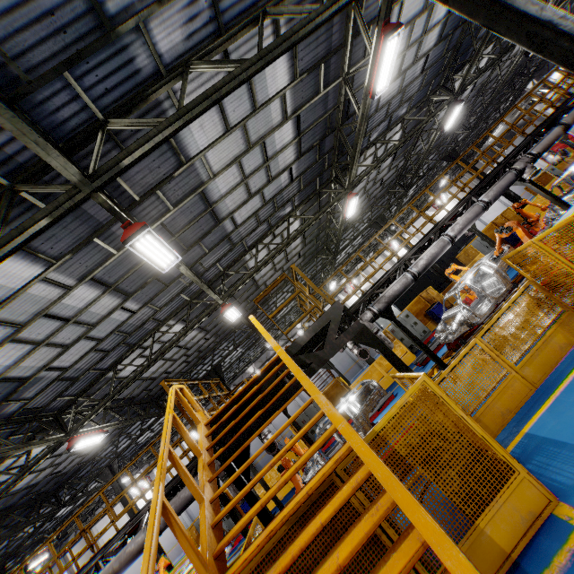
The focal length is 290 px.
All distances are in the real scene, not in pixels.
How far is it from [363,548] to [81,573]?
10044 millimetres

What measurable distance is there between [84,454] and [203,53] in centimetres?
2056

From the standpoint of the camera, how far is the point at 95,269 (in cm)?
750

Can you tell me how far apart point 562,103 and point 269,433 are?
19.5m

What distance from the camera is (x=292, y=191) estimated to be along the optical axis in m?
11.9

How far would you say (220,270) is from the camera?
40.4 feet

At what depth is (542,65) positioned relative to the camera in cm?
2403

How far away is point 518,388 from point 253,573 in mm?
6098

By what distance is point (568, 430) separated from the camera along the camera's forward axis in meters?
4.65

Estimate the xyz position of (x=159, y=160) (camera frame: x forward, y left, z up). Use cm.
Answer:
(661, 294, 290)

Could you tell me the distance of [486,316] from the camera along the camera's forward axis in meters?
11.2

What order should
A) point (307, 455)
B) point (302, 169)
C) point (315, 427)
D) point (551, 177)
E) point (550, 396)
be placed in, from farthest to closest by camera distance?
1. point (551, 177)
2. point (315, 427)
3. point (302, 169)
4. point (550, 396)
5. point (307, 455)

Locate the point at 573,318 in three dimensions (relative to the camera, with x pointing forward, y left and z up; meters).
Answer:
(6.46, -6.45, -0.72)

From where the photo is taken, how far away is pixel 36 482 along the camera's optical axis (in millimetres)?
14562

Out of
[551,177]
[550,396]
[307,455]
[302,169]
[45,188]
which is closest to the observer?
[307,455]

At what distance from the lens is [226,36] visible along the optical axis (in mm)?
5527

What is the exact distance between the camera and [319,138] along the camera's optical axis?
1053cm

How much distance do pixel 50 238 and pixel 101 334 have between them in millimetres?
4667

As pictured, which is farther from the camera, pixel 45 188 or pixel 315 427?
pixel 315 427

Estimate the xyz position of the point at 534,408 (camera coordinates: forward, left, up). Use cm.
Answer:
(566, -489, -240)

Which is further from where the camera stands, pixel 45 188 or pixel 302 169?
pixel 302 169

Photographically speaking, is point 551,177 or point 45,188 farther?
point 551,177

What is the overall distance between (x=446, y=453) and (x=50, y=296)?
9.10 metres
